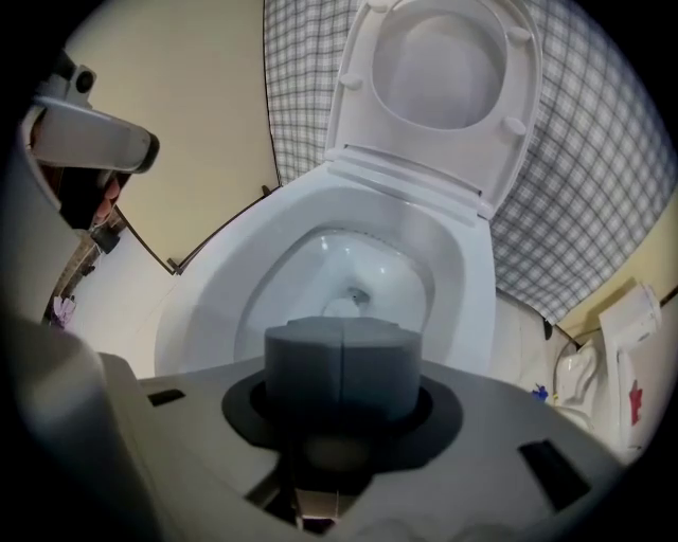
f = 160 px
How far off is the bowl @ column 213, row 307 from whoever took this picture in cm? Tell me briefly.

Around 14.1 centimetres.

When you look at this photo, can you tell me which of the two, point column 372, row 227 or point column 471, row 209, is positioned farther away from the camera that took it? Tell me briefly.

Looks like point column 372, row 227.

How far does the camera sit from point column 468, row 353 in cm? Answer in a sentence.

I'd say 11.0 centimetres.

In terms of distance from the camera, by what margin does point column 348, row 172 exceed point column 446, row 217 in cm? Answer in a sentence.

Point column 348, row 172 sits 4.9 centimetres further back.

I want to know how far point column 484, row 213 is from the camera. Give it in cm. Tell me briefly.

Roughly 22.9 centimetres.

